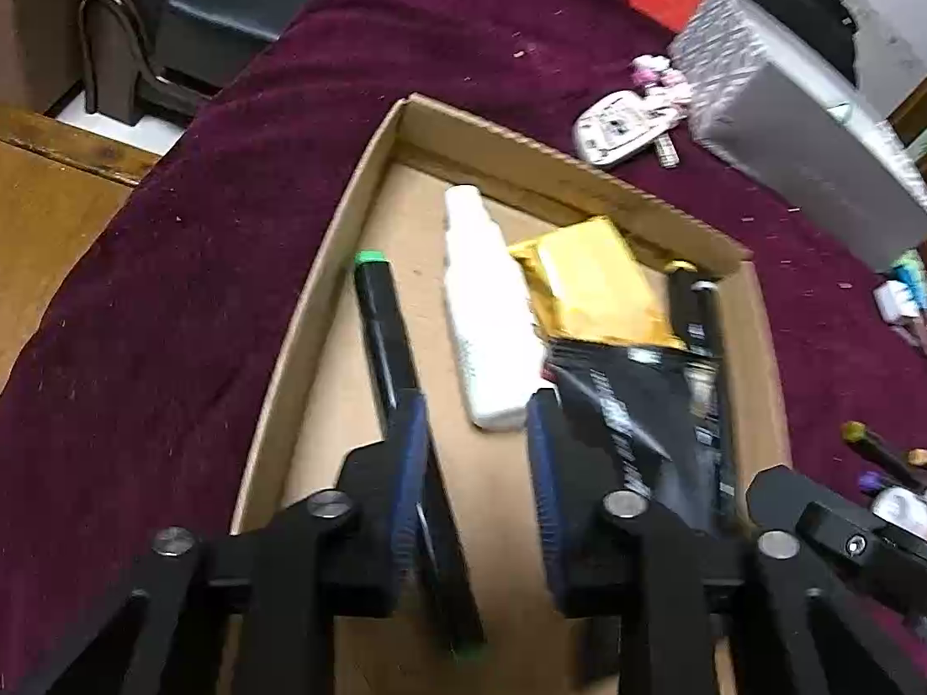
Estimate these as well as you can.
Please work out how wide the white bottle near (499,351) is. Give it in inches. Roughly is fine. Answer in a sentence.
The span of the white bottle near (499,351) from edge to edge is 1 inch.
